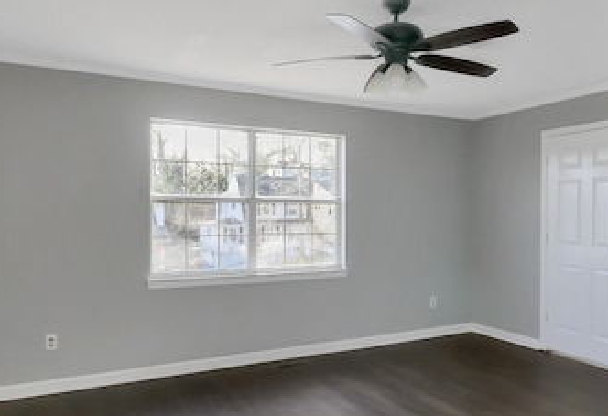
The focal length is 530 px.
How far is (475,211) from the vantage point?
5.86 m

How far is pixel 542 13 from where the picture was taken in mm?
3014

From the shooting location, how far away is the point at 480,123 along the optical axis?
232 inches

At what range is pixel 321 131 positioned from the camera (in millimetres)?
5120

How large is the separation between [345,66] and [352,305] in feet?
7.53

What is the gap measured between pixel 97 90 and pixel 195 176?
0.96m

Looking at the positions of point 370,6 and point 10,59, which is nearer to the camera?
point 370,6

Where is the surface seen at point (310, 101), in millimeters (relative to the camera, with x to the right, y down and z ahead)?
(79, -958, 5066)

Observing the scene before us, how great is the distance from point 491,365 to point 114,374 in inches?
126

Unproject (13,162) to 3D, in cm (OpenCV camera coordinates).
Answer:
(-205, -30, 398)

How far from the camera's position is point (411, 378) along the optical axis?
4.18m

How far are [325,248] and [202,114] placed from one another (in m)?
1.67

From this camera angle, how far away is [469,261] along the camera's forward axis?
19.2ft

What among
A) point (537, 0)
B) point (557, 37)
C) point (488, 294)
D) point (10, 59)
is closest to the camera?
point (537, 0)

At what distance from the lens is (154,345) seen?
4.32m

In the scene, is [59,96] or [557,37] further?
[59,96]

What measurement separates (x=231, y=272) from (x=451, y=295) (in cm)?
254

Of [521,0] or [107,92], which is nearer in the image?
[521,0]

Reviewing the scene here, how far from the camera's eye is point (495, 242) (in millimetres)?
5592

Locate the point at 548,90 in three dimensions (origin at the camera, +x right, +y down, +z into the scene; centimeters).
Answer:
(221, -104, 477)

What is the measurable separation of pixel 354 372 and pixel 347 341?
29.3 inches

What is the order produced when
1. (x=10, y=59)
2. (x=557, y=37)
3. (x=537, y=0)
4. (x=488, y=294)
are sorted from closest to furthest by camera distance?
(x=537, y=0)
(x=557, y=37)
(x=10, y=59)
(x=488, y=294)

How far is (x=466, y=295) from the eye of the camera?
582 cm
